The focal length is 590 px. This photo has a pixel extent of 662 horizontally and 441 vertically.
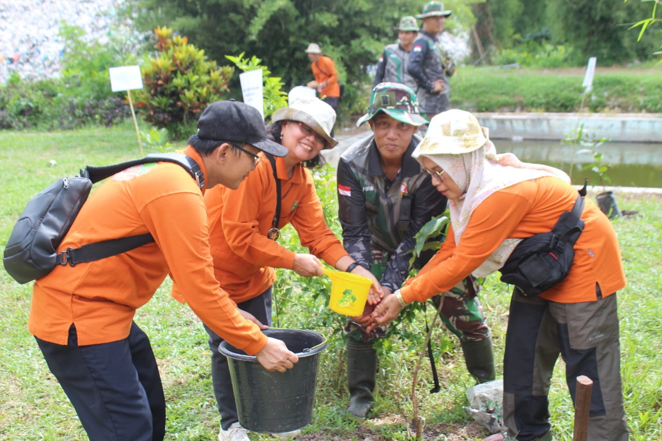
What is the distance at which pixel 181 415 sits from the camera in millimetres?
3361

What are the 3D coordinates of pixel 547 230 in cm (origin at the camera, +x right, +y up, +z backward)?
(92, -4, -251)

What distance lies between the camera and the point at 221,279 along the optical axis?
2.93 m

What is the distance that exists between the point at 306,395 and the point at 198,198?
1.05m

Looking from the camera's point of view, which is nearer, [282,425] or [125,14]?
[282,425]

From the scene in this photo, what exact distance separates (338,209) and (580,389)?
1.86m

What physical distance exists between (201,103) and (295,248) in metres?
8.69

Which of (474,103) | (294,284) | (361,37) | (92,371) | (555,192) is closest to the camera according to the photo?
(92,371)

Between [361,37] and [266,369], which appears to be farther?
[361,37]

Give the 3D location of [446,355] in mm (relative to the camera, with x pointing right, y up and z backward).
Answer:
(769, -906, -3965)

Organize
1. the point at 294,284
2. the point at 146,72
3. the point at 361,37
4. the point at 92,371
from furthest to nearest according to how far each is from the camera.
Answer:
the point at 361,37
the point at 146,72
the point at 294,284
the point at 92,371

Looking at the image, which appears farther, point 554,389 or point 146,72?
point 146,72

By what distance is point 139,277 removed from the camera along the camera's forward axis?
2.21 m

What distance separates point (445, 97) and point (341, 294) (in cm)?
609

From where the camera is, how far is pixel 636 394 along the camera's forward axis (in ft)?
10.5

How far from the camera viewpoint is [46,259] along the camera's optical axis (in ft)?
6.63

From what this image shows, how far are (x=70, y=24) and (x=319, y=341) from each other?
1828 centimetres

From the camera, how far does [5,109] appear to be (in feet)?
47.3

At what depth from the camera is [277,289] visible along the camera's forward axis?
11.7 feet

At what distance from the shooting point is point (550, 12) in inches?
835

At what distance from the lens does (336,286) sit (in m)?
2.76

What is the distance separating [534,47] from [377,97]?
24.6 m

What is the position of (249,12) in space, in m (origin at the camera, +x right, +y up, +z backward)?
(-1.78, 4.54, -12.95)
